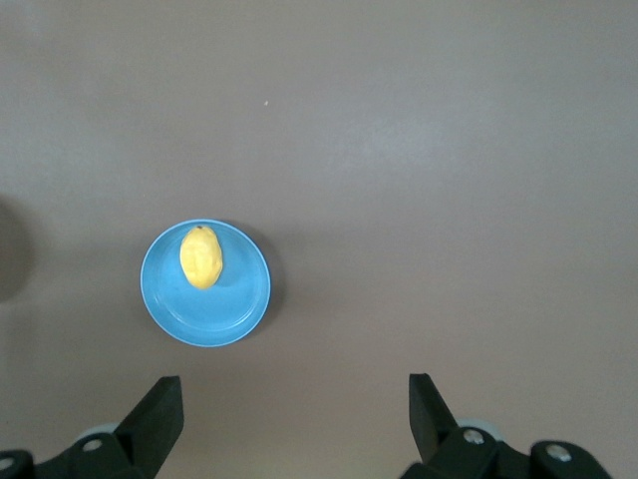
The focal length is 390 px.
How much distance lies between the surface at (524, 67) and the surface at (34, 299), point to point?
About 0.826 meters apart.
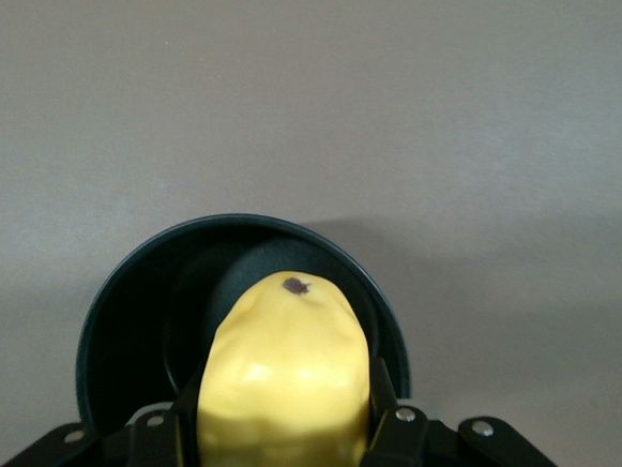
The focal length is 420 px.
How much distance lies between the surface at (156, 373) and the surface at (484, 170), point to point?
About 0.242 meters apart.
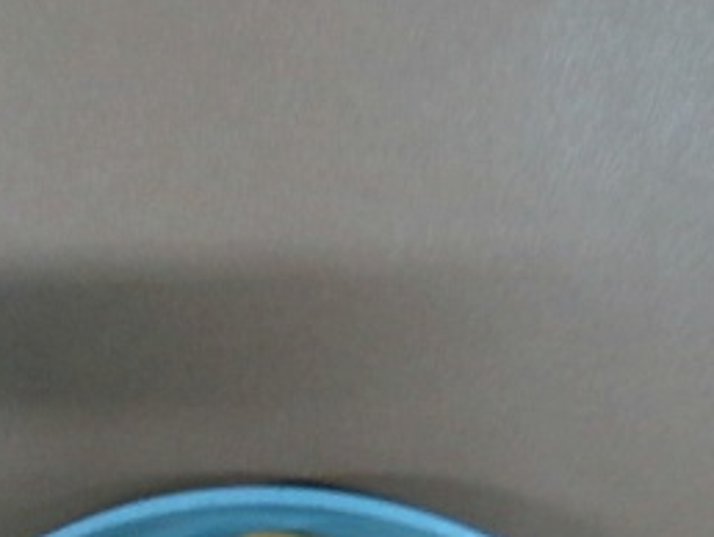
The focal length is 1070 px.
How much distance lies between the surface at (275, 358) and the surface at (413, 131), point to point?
About 0.052 meters apart.
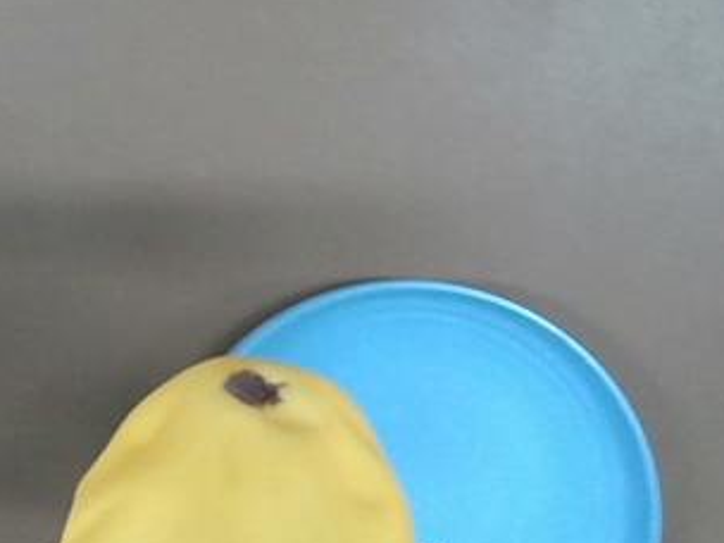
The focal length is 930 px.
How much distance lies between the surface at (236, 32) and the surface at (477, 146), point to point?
About 0.107 meters apart.
